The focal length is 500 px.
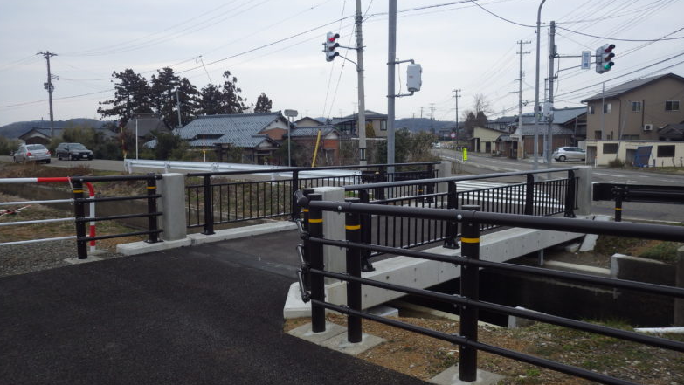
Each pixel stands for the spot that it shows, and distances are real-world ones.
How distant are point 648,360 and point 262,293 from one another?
3.68 meters

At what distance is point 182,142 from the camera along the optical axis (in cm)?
3621

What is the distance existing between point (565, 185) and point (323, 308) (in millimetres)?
7771

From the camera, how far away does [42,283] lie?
5.87 m

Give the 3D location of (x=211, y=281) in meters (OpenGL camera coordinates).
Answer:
(-1.57, -1.07, -6.01)

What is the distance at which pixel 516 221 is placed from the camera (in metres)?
2.93

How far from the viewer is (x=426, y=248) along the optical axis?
754 centimetres

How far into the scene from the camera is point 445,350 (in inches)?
158

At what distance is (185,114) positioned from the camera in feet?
209

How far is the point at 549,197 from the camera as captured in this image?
1000 centimetres

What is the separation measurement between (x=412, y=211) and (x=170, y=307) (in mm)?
2911

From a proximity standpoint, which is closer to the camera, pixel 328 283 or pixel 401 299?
pixel 328 283

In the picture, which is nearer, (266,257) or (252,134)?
(266,257)

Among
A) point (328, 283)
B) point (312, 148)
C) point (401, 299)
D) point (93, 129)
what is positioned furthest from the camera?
point (93, 129)

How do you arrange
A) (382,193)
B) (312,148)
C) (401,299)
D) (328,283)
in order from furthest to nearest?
1. (312,148)
2. (382,193)
3. (401,299)
4. (328,283)

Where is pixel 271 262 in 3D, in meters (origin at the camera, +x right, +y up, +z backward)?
(-0.99, -0.98, -6.99)

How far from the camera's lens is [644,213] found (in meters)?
14.6

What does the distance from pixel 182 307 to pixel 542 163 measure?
150ft

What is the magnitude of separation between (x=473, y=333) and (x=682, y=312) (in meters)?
5.08

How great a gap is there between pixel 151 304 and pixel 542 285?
21.6 ft

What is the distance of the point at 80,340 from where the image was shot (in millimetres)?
4226

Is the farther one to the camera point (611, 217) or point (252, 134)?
point (252, 134)

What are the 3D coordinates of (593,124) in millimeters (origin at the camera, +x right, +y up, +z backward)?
(27447, 7436, -54760)
